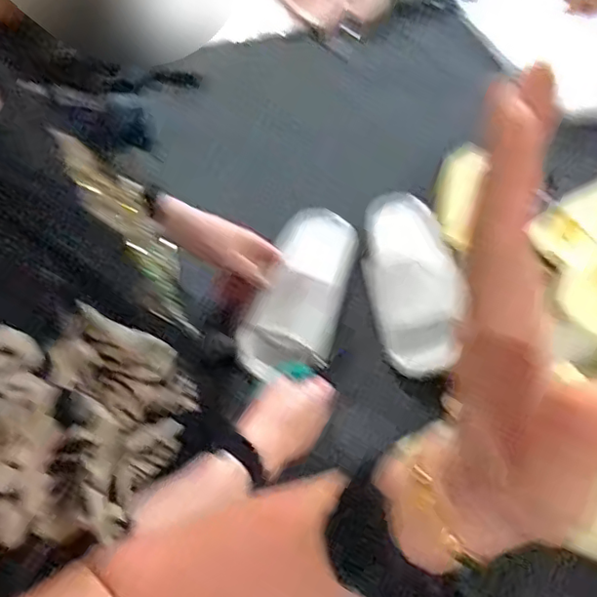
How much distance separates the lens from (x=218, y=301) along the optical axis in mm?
740

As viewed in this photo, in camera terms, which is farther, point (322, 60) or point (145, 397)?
point (322, 60)

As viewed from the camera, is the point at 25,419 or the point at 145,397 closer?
the point at 25,419

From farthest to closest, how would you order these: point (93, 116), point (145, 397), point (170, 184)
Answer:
point (170, 184), point (93, 116), point (145, 397)

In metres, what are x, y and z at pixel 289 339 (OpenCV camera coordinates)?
(-0.012, 0.051, 0.733)

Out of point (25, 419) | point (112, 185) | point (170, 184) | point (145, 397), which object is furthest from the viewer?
point (170, 184)

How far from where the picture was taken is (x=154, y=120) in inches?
42.00

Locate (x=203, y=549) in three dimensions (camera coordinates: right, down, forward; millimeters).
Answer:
(-52, 139, 326)

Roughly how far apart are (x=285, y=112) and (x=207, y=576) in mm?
1010

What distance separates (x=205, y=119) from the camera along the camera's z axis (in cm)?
113.4

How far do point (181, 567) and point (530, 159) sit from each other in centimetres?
27.2

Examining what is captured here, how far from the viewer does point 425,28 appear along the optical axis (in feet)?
3.830

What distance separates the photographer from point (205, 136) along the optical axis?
1139 mm

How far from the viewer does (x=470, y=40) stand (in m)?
1.144

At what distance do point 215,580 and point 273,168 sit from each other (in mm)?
975

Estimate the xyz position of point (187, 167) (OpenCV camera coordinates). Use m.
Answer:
(-0.213, -0.252, 1.133)

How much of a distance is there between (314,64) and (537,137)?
110.7cm

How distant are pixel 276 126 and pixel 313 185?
0.466 feet

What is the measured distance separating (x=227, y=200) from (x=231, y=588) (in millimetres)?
942

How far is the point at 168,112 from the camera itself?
42.66 inches

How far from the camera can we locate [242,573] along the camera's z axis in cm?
33.5

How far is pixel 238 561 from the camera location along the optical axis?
1.100ft

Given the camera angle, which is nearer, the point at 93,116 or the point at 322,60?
the point at 93,116
